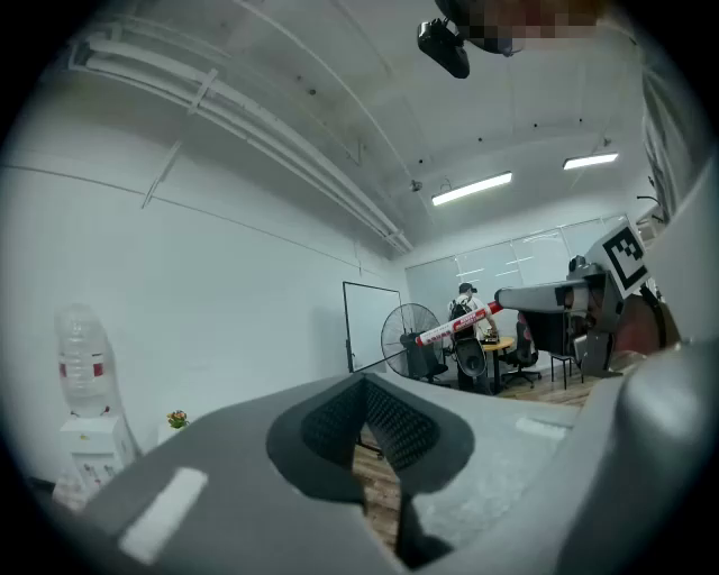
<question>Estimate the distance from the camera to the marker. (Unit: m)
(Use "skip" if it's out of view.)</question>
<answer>Looks like 0.19m.</answer>
